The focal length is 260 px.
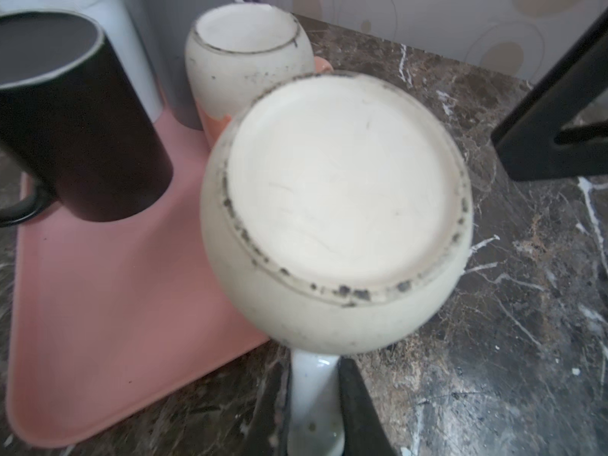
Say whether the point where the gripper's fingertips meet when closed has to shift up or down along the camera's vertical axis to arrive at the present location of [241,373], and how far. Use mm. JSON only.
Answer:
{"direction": "down", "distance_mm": 30}

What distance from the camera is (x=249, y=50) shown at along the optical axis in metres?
0.148

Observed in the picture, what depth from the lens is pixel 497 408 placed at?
14.6 centimetres

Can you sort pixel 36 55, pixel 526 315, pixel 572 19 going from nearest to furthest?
pixel 36 55
pixel 526 315
pixel 572 19

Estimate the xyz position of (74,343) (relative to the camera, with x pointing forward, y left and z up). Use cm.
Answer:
(15.7, 13.5, -6.4)

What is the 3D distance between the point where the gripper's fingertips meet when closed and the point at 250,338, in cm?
7.3

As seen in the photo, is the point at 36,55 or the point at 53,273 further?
the point at 53,273

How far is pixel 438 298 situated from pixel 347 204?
0.103 ft

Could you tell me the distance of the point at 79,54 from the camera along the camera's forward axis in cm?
13.7

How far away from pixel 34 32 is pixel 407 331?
231 mm

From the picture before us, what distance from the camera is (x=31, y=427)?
0.424 ft

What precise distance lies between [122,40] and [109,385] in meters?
0.225

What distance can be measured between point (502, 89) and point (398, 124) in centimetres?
35.6

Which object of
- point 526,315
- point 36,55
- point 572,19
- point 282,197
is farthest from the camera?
point 572,19

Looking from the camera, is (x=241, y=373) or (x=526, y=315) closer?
(x=241, y=373)

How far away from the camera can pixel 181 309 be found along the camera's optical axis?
16.8 cm

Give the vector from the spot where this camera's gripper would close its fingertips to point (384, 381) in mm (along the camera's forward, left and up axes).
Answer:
(58, -45, -36)

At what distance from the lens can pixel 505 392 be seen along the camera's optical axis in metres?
0.150

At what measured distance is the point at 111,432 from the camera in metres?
0.138

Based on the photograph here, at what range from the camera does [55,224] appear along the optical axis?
7.80 inches

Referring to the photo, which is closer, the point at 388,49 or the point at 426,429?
the point at 426,429

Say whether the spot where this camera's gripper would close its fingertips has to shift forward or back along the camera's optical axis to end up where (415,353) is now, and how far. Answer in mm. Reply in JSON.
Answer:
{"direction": "forward", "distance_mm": 66}

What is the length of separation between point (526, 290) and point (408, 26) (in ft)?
1.366

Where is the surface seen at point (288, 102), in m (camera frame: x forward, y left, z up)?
(0.074, 0.004, 0.034)

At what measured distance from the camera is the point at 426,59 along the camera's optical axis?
34.3 cm

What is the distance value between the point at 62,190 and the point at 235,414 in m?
0.172

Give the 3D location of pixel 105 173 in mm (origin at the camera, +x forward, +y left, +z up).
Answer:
(173, 130, 33)
